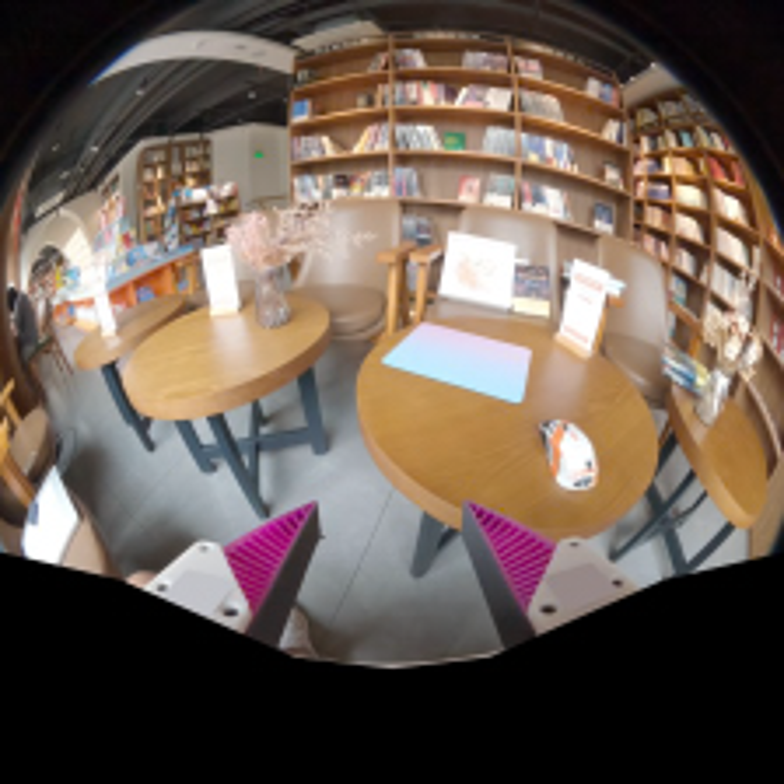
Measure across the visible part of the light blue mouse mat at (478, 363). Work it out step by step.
True span ≈ 26.2 cm
Edges: (402, 342), (527, 377)
Span in pixels = √((527 − 402)² + (377 − 342)²) = 130 px
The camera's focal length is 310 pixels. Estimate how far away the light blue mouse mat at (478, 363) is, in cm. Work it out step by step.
Distance = focal length × true span ÷ span in pixels = 310 × 26.2 ÷ 130 = 62.5 cm
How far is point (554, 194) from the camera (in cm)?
148.9
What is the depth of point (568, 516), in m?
0.302
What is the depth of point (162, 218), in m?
2.927
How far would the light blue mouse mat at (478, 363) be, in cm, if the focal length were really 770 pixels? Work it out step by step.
Distance = focal length × true span ÷ span in pixels = 770 × 26.2 ÷ 130 = 155.2 cm
